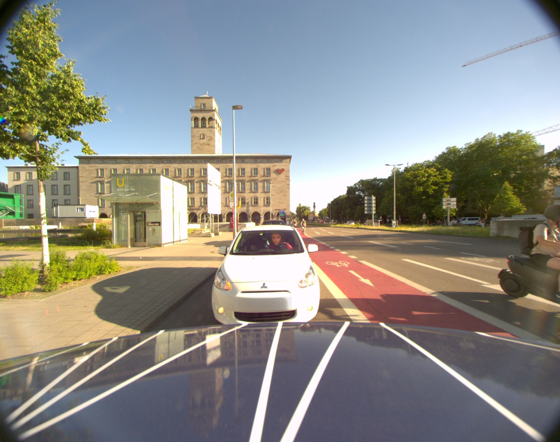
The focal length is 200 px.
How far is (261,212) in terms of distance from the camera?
56.1 meters

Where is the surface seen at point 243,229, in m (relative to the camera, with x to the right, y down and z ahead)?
(-5.26, 1.17, 28.07)

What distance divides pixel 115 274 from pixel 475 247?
50.7 feet

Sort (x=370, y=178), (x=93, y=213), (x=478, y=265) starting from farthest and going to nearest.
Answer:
(x=370, y=178), (x=93, y=213), (x=478, y=265)

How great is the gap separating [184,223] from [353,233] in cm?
1757

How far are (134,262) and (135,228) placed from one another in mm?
5759

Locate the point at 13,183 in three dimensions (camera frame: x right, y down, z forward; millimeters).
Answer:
(-78116, -11024, 58472)

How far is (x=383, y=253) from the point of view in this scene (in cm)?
933

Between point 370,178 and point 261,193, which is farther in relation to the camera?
point 370,178

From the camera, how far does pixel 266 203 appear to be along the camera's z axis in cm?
5605

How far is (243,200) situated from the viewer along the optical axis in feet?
184

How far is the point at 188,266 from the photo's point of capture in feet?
23.2

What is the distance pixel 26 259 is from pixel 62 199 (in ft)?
243

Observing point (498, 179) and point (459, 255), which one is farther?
point (498, 179)

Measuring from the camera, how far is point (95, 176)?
55358 millimetres

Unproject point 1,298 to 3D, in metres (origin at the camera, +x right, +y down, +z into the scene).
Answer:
(-5.35, 1.48, 3.80)

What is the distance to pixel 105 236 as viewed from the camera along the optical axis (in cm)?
1430

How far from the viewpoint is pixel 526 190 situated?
163ft

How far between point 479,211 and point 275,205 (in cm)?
7266

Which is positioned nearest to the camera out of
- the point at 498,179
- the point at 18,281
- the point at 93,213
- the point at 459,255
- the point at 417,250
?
the point at 18,281

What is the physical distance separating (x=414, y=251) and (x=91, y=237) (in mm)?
20029

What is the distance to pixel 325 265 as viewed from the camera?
7.29m

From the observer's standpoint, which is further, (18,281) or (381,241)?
(381,241)
